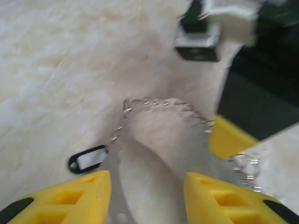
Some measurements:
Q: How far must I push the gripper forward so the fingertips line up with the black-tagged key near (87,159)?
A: ~92 mm
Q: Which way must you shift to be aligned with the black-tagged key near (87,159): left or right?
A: Left
